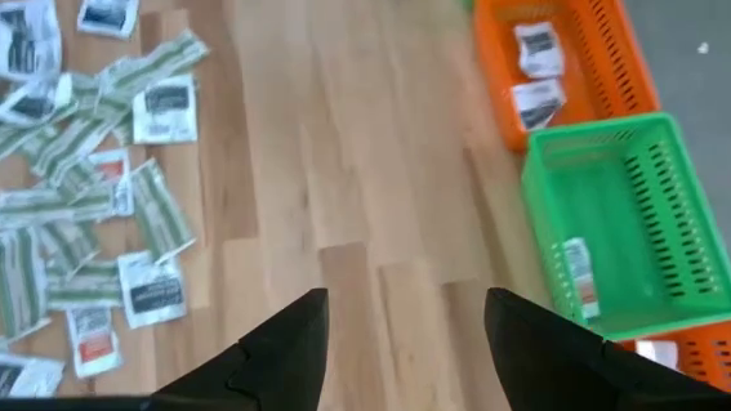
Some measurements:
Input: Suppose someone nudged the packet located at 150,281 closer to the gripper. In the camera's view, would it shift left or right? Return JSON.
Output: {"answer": "right"}
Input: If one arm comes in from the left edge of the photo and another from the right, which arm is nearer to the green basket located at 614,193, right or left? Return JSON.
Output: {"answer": "right"}
